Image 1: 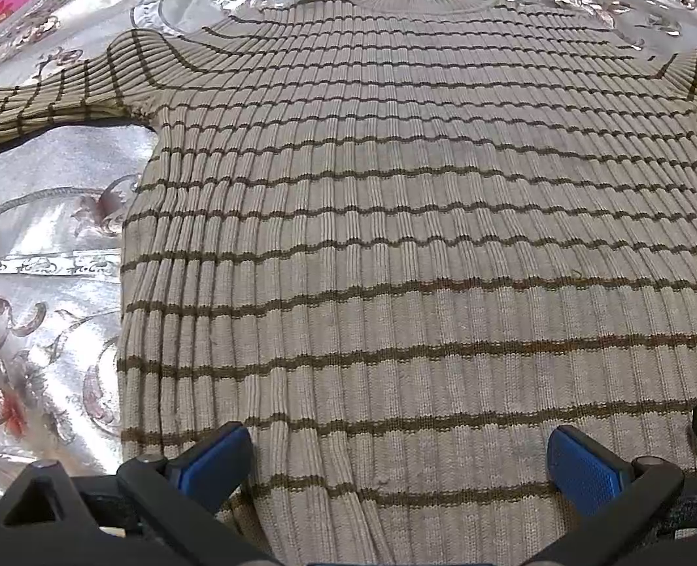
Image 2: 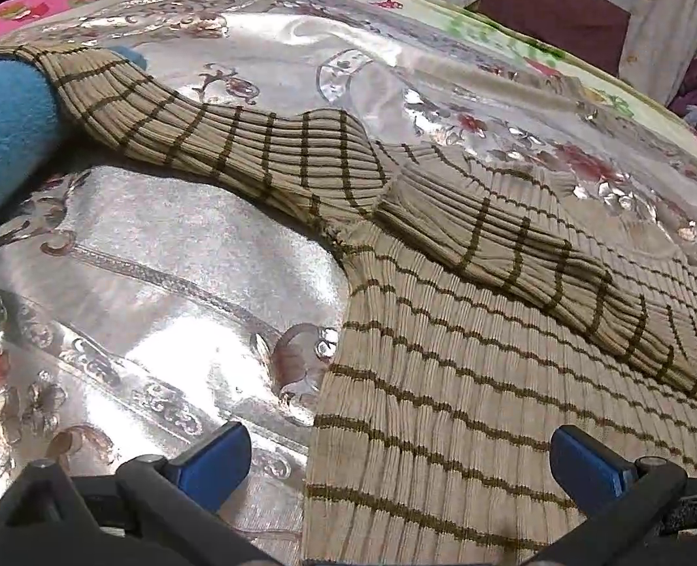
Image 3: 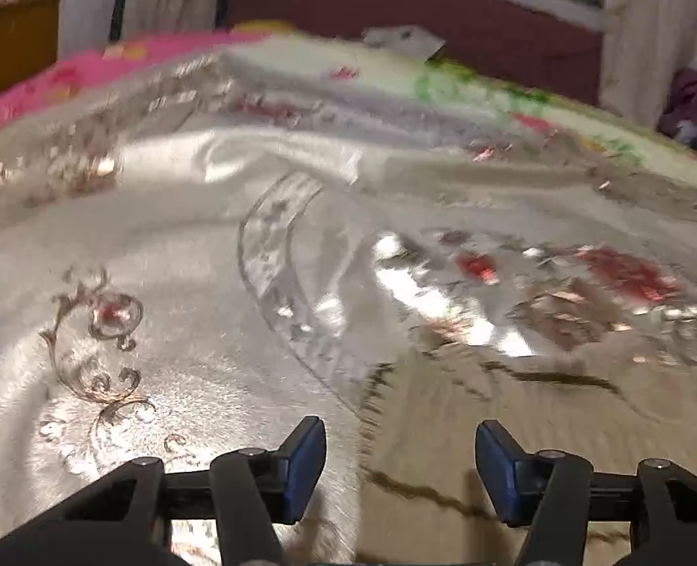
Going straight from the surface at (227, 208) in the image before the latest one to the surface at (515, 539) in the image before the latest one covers 20.9 cm.
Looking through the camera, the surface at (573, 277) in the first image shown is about 18.7 cm away.
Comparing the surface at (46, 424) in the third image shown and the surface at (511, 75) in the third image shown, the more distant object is the surface at (511, 75) in the third image shown.
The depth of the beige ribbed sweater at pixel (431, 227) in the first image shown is 21.0 cm.
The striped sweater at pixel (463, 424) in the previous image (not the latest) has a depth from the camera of 19.4 cm.
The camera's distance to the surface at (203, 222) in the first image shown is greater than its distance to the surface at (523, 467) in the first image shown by 7.9 cm.
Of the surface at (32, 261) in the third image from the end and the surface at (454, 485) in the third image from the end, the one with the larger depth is the surface at (32, 261) in the third image from the end.
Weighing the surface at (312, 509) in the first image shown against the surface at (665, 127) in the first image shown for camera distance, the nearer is the surface at (312, 509) in the first image shown.
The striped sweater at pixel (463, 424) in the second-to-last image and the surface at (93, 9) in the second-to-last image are 62.9 cm apart.
